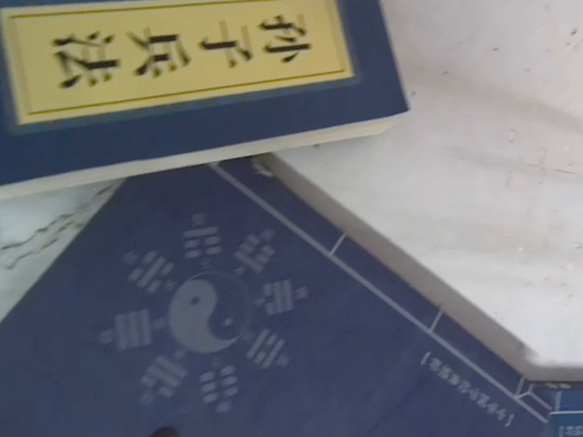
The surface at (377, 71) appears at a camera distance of 0.159 metres.
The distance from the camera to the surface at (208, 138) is 0.154 metres.
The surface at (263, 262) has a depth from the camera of 0.171 metres.
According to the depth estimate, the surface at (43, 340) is 0.166 metres from the camera.
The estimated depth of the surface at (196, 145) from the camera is 0.154 metres.
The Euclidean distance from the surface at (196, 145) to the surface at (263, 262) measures 0.043 metres.
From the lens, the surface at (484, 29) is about 0.189 metres away.
